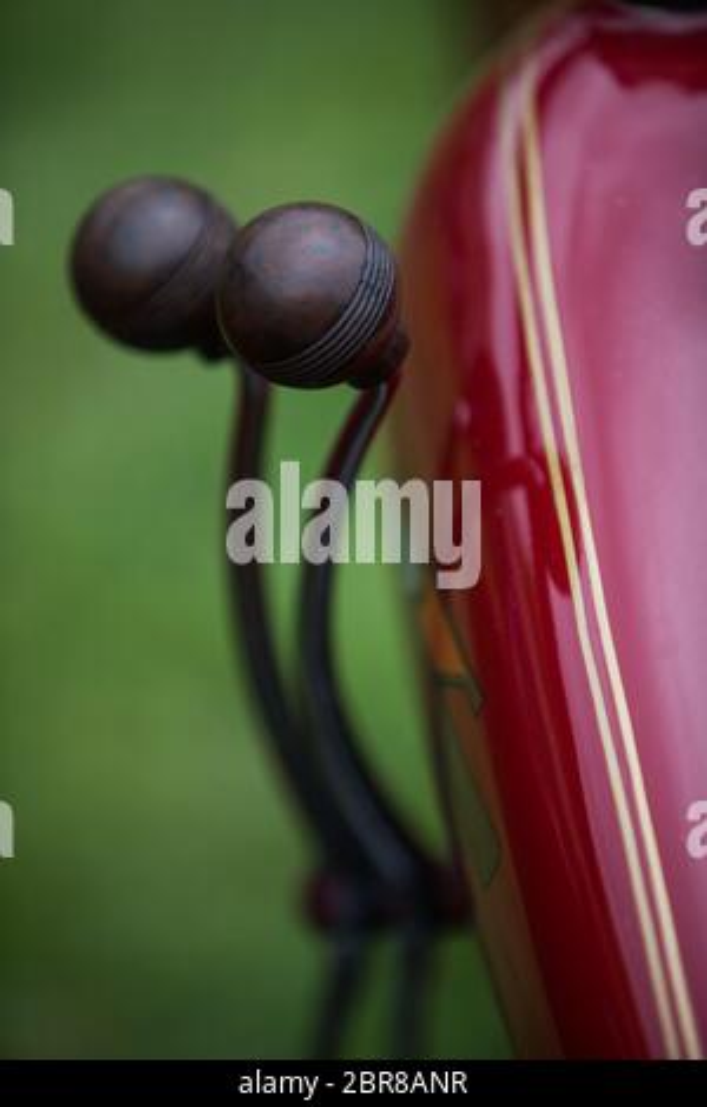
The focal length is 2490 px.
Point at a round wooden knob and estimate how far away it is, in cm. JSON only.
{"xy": [312, 297], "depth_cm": 52.4}
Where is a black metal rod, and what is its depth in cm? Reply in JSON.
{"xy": [333, 712], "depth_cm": 65.3}
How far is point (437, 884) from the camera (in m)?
0.701
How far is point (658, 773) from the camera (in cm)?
53.1
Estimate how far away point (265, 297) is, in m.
0.524
